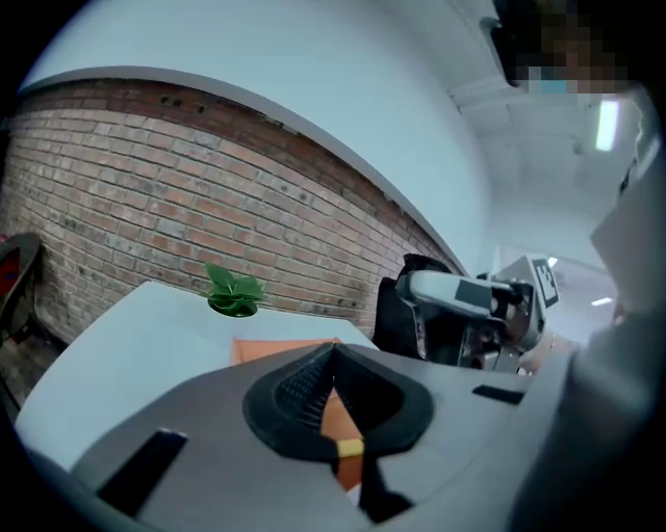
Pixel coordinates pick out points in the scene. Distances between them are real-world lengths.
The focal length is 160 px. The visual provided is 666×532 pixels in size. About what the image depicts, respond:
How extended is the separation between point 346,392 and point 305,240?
2.160 ft

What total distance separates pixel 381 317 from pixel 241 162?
99.4 cm

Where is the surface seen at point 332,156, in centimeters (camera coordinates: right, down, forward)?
(-0.6, -51.4, 65.5)

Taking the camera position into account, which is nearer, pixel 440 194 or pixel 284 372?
pixel 284 372

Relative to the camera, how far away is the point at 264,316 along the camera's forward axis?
19.41 inches

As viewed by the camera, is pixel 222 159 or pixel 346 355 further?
pixel 222 159

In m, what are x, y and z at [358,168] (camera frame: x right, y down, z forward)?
(0.117, -0.457, 0.671)

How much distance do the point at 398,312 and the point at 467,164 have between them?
66.42 inches

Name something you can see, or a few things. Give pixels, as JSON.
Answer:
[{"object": "yellow knife", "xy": [349, 446]}, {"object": "brick wall", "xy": [156, 207]}]

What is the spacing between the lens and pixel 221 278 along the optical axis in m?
0.292

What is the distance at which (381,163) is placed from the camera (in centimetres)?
63.9

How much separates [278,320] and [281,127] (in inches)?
30.34

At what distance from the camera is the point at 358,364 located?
7.9cm

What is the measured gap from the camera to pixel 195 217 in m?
0.460

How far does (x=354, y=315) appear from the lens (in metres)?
0.975

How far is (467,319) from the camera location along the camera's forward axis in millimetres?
117

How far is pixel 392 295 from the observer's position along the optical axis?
2.539ft

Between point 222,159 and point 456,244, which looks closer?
point 222,159
